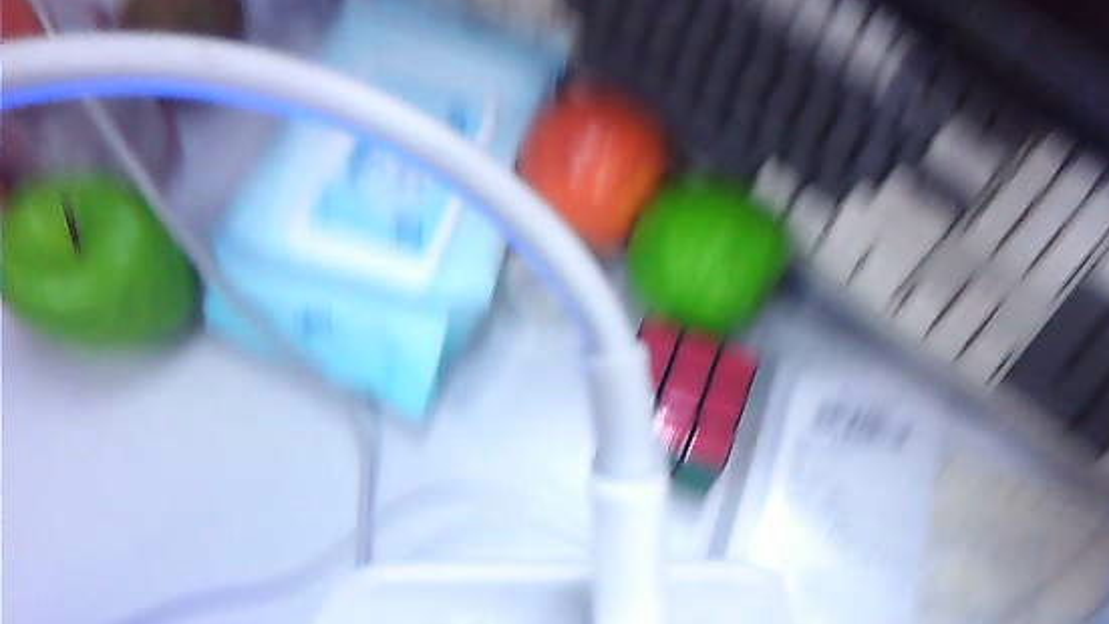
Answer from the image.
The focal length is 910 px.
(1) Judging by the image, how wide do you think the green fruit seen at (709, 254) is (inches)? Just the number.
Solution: 2.7
